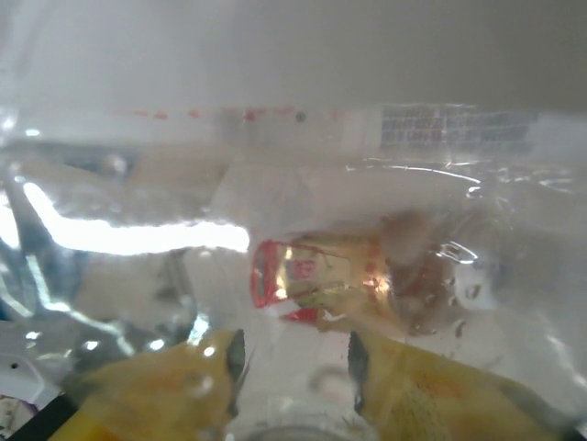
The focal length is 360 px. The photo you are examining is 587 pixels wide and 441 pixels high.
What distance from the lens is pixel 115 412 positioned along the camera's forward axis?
0.060 meters

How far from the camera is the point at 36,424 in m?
0.054

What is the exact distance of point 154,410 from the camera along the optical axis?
5.9 cm

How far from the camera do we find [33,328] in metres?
0.325

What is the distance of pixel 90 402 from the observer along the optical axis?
0.059 metres

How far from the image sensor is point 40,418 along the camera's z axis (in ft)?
0.176

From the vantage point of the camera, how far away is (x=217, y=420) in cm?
6.8
